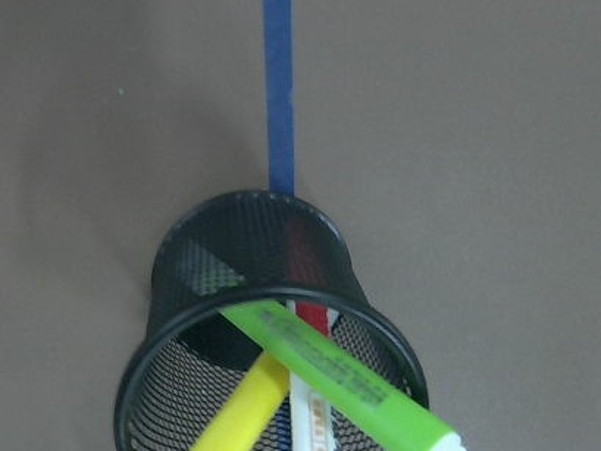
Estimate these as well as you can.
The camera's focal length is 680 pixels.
What's the camera depth reading for the green marker pen at (346, 387), in cm? Answer: About 19.0 centimeters
Which is at less depth: point (85, 38) or point (378, 334)? Answer: Point (378, 334)
What depth would a depth sensor at the camera report for point (513, 93), in cm? Answer: About 26.5 centimeters
distance from camera to point (492, 188), in cm? Answer: About 27.8 centimeters
How much distance separates the camera from point (368, 103), in cm? Answer: About 26.0 centimeters
Depth estimate for point (279, 109), please. Give it in cm. Answer: About 25.6 centimeters
Given 50 centimeters, is point (138, 275) nearer the camera than that? Answer: Yes
